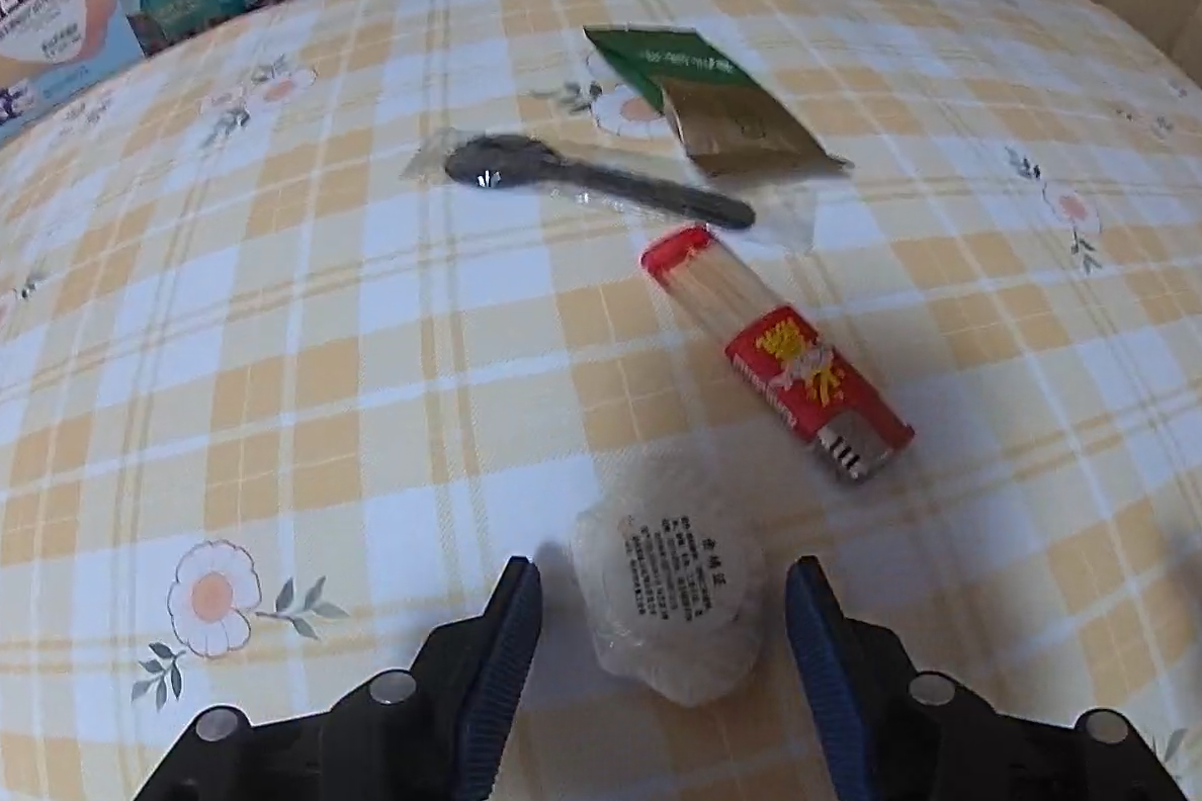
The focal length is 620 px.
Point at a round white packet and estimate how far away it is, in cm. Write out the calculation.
Position in the image: (666, 561)
Edge pixels: (585, 602), (762, 557)
Size in pixels = √((762 - 585)² + (602 - 557)²) = 183 px
Real size ≈ 3.7 cm
Distance = focal length · real size / size in pixels = 620 · 3.7 / 183 = 12.5 cm
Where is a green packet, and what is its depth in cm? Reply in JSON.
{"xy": [727, 123], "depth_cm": 18.9}
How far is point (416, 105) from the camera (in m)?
0.211
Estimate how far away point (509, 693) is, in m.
0.086
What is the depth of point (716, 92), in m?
0.198
